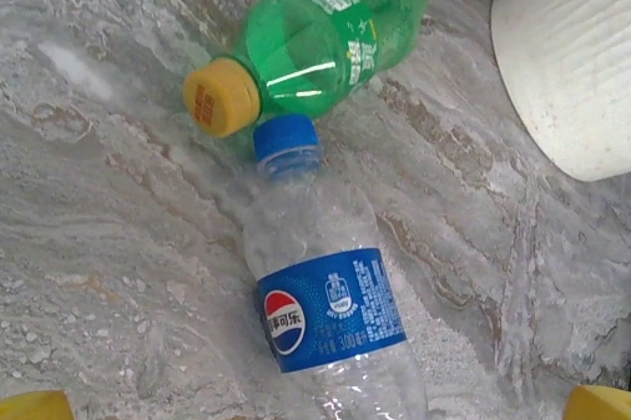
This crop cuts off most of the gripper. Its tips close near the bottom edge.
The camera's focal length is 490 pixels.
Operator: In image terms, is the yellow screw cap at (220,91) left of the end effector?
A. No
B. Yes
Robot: B.
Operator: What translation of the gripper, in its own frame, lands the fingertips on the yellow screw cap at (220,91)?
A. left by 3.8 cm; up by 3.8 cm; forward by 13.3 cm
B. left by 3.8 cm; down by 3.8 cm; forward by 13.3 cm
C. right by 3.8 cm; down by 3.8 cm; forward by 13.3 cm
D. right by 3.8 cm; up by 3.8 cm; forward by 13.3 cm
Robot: A.
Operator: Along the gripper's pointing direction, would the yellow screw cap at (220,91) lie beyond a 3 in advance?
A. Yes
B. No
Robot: A.
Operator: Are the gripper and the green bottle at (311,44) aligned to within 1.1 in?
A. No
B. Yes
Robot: A.
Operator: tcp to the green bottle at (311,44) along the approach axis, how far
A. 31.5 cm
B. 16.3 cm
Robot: B.
